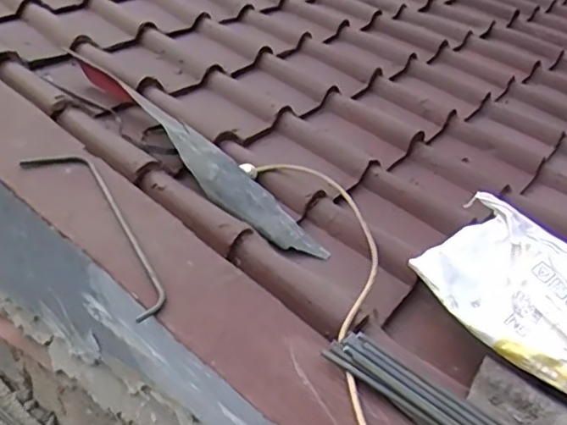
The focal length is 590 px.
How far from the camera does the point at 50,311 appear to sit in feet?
3.294

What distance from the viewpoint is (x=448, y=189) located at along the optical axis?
4.027 ft

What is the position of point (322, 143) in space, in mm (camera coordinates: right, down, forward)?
(83, -146, 1250)

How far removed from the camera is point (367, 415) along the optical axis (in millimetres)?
694

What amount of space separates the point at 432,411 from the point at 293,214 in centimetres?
45.8

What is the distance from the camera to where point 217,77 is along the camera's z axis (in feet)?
4.550

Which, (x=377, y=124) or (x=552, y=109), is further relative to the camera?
(x=552, y=109)

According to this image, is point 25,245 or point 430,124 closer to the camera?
point 25,245

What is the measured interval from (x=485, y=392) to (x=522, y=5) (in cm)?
181.3

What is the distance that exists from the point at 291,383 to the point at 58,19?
3.782 ft

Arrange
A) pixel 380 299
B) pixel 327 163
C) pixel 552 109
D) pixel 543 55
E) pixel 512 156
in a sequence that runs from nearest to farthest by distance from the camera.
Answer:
pixel 380 299
pixel 327 163
pixel 512 156
pixel 552 109
pixel 543 55

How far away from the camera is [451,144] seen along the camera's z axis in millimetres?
1375

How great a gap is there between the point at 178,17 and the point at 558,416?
1322 mm

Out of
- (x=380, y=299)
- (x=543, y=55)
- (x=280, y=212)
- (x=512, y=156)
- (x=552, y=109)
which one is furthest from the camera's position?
(x=543, y=55)

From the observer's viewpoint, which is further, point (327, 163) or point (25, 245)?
point (327, 163)

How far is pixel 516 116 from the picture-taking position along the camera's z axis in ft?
5.092

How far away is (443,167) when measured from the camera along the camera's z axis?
1.285 meters

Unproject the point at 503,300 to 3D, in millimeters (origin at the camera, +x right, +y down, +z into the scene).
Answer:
(334, 135, 897)

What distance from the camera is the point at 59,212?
842 millimetres

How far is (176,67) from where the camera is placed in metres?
1.375

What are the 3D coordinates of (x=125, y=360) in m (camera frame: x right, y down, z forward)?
(-0.231, 0.217, 0.864)

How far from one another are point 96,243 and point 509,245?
2.166 ft

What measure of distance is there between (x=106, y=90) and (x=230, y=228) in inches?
18.53
